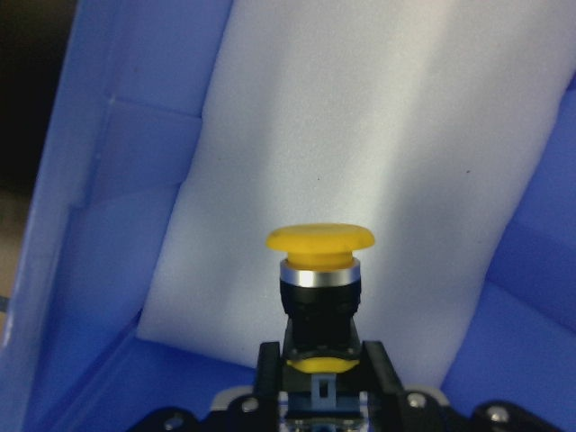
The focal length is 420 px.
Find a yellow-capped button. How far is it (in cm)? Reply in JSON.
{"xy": [317, 247], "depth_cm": 14.1}
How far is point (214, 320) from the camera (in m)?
0.232
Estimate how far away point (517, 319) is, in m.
0.200
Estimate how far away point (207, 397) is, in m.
0.207
